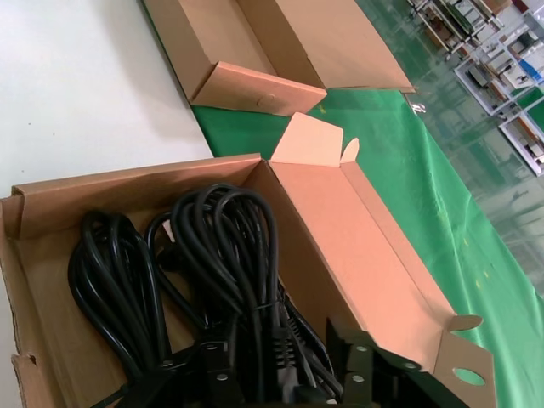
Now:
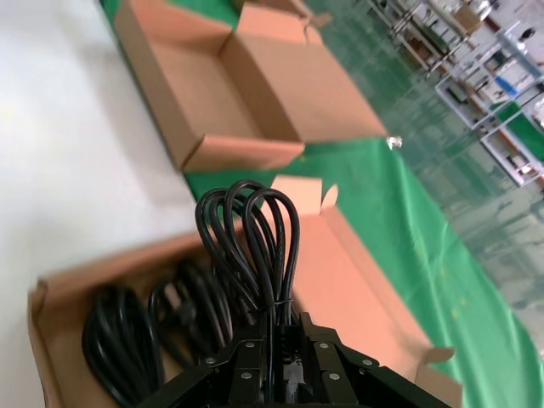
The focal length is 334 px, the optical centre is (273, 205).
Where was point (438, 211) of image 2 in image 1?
[461, 181]
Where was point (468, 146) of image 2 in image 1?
[486, 133]
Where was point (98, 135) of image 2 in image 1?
[99, 56]
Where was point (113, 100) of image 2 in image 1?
[118, 23]
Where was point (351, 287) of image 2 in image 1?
[372, 244]
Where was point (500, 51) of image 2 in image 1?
[526, 33]
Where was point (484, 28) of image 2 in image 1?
[511, 8]
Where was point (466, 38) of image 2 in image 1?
[491, 18]
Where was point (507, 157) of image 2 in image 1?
[526, 146]
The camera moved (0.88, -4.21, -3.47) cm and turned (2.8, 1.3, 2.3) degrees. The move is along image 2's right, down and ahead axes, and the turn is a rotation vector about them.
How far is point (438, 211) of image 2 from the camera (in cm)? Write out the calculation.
Match in image 1: (461, 181)
Lens distortion: small
Without the rotation = (461, 181) rotated by (-2.8, -1.3, -2.3) degrees = (450, 190)
Disparity in y = 190 - 211 = -21 px
Pixels from centre = 190 - 205 = -15 px
Depth = (focal length * move down - pixels from centre * move ahead) / disparity = (334 * (-4.21) - (-15) * (-3.47)) / (-21) = (-1406.14 - 52.05) / (-21) = -1458.19 / (-21) = 69.4 cm
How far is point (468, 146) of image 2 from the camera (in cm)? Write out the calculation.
Match in image 1: (486, 133)
Lens distortion: small
Without the rotation = (486, 133) rotated by (-2.8, -1.3, -2.3) degrees = (471, 143)
Disparity in x = 471 - 468 = 3 px, too small to triangulate
Depth: about 382.7 cm
